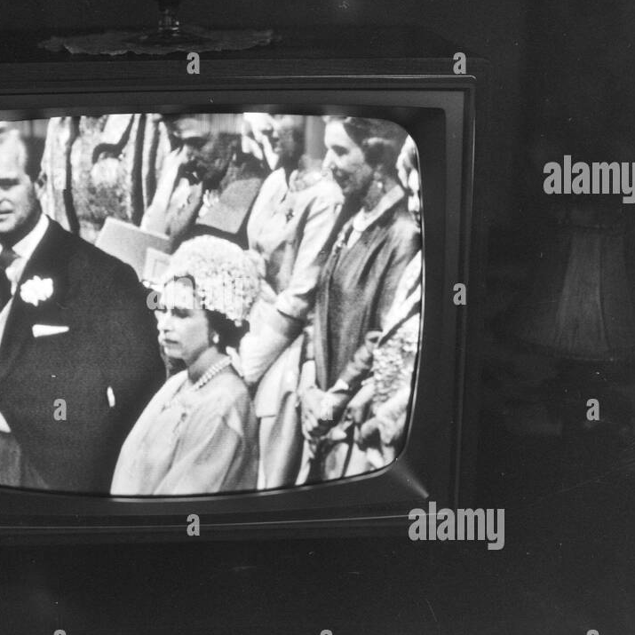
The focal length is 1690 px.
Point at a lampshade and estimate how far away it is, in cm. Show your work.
Pixel: (582, 293)
Endpoints: (574, 360), (593, 206)
Size in the image = sqrt((593 - 574)^2 + (360 - 206)^2) = 155 px
Real size: about 17.2 cm
Distance = focal length * real size / size in the image = 1690 * 17.2 / 155 = 187.5 cm
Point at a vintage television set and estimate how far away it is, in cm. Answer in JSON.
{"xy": [151, 95], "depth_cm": 181.3}
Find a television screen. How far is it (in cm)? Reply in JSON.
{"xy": [164, 301], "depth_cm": 186.6}
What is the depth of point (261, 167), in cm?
183.9
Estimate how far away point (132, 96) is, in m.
1.81
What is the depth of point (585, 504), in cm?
192.9
